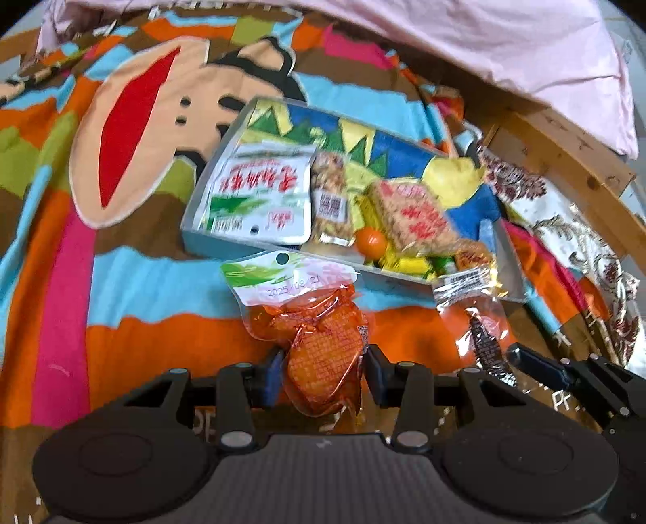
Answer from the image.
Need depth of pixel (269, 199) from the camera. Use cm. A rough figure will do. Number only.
26

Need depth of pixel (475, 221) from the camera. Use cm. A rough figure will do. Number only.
37

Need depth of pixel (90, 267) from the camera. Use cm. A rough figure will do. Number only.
18

